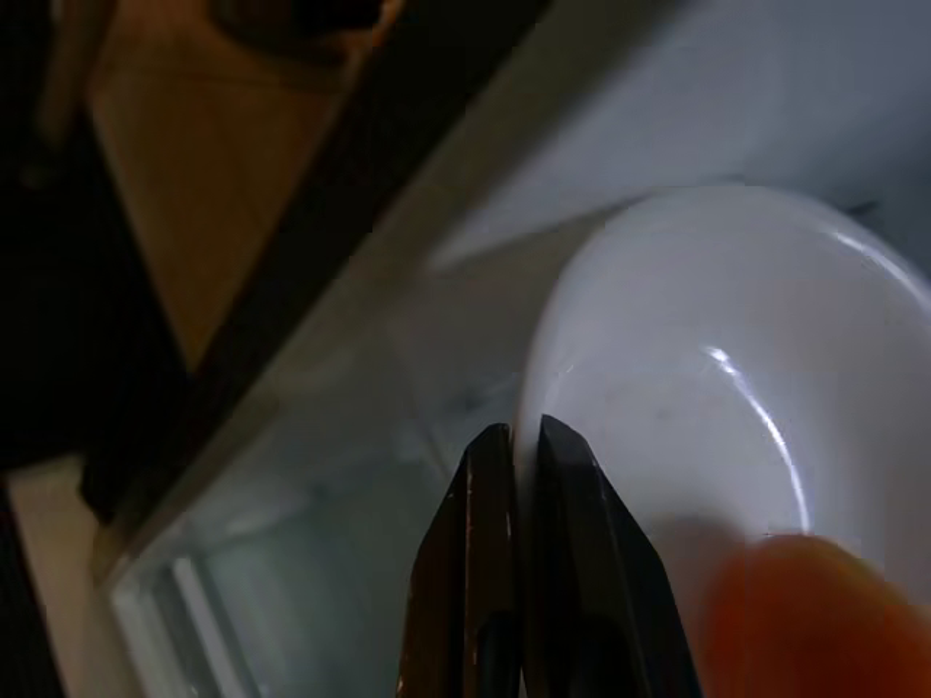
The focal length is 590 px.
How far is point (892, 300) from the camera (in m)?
0.155
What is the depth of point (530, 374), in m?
0.094
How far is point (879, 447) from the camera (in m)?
0.163
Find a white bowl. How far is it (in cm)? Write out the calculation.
Pixel: (732, 342)
Opposite edges: (722, 186), (722, 556)
Apparent span = 556 - 186 = 370 px
Actual span: about 9.1 cm
Depth = focal length * actual span / apparent span = 590 * 9.1 / 370 = 14.5 cm
